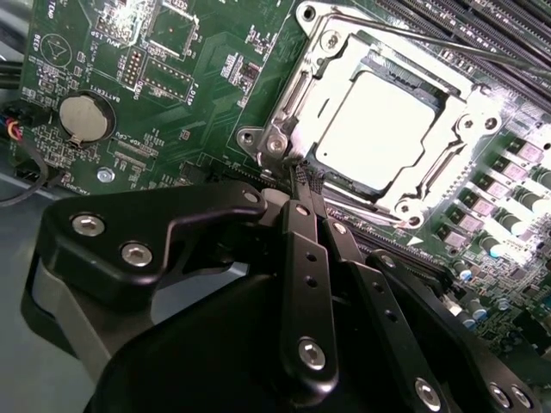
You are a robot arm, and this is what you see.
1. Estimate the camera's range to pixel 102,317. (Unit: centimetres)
That's 6.7 cm.
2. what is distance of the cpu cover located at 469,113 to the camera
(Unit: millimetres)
Somewhere near 146 mm.
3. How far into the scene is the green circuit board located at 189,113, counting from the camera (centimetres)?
I'd say 14.9 cm.
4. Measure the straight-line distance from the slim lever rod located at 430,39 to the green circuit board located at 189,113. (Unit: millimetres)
Roughly 103 mm in a straight line.
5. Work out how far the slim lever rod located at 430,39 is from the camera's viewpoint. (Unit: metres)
0.133 m.
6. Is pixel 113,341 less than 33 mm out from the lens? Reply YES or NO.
NO
